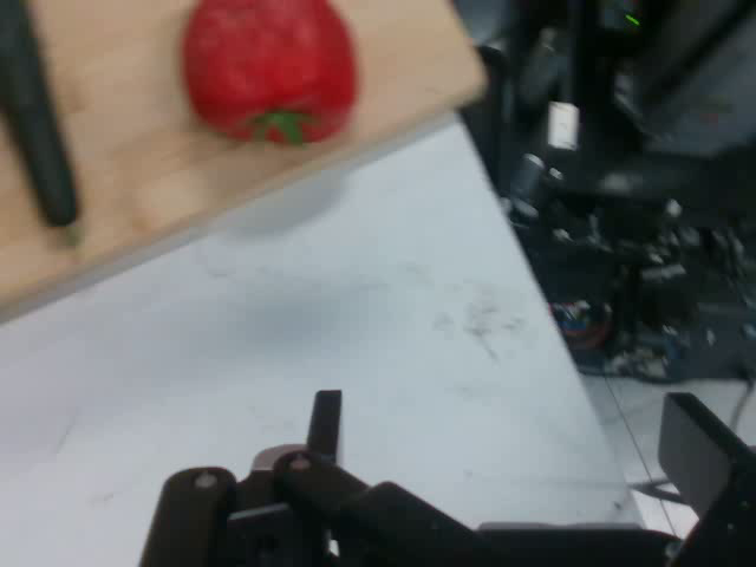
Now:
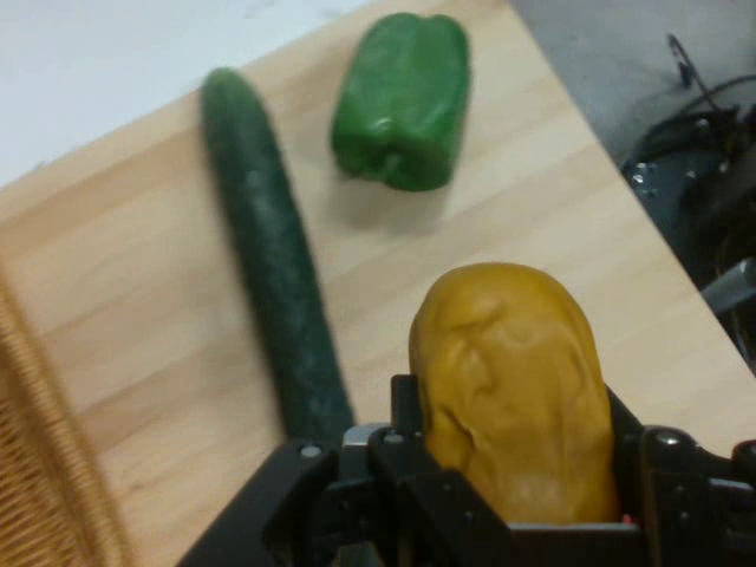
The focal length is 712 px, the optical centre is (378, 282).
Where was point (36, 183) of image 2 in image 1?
out of view
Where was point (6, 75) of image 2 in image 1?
out of view
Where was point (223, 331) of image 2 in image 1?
out of view
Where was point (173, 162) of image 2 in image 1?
out of view
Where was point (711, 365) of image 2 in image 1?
out of view
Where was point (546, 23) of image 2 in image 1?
out of view
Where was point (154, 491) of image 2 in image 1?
out of view
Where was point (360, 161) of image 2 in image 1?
out of view
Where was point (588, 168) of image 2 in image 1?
out of view
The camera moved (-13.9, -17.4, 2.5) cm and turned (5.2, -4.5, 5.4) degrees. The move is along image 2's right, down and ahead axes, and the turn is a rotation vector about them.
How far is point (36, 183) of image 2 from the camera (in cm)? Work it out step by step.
Same point in image 1: out of view, so can't triangulate
Estimated depth ≈ 40.9 cm
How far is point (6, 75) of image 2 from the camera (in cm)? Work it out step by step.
Same point in image 1: out of view, so can't triangulate
Estimated depth ≈ 42.9 cm
